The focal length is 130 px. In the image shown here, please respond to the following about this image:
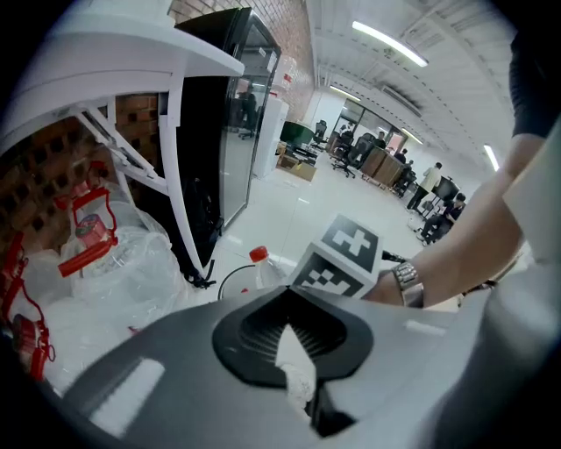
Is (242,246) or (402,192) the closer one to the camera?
(242,246)

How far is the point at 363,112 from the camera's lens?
3.722 meters

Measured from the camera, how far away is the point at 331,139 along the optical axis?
425.5 cm

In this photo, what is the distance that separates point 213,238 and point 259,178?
1.033 meters

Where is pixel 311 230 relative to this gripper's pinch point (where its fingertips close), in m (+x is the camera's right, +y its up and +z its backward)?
(0.225, -0.011, -1.000)

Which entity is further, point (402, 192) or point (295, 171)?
point (402, 192)

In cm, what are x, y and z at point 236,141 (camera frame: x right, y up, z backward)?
(-21.2, 35.8, -51.0)

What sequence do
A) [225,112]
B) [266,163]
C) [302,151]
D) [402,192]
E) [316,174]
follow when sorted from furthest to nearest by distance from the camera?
[402,192] > [316,174] > [302,151] > [266,163] > [225,112]

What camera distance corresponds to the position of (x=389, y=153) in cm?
290.5

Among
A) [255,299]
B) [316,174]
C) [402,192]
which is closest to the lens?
[255,299]

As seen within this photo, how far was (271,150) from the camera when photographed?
130.0 centimetres

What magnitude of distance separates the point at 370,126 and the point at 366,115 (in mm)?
470

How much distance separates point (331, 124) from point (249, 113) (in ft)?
17.000

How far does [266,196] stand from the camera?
1.235 m

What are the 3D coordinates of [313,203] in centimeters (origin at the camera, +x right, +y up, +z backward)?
(32.6, 21.1, -145.2)

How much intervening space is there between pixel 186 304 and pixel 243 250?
17.08 inches

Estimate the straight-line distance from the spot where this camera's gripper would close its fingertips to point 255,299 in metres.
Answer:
0.040

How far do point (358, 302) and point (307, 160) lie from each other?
6.301 feet

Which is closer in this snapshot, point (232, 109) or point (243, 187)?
point (232, 109)

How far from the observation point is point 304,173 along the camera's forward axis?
1.834 meters

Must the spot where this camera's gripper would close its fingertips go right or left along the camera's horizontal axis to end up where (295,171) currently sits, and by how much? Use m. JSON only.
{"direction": "right", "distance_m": 0.160}

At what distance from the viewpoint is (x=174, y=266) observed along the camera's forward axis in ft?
0.923

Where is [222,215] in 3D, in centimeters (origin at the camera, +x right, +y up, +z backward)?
(-32.5, 3.9, -65.4)

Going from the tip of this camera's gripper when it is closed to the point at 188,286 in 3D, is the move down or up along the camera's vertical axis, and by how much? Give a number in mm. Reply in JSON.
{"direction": "down", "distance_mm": 236}

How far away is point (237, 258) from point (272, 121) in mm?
1232

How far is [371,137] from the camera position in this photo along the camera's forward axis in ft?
7.456

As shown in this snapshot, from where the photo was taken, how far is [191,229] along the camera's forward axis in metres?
0.475
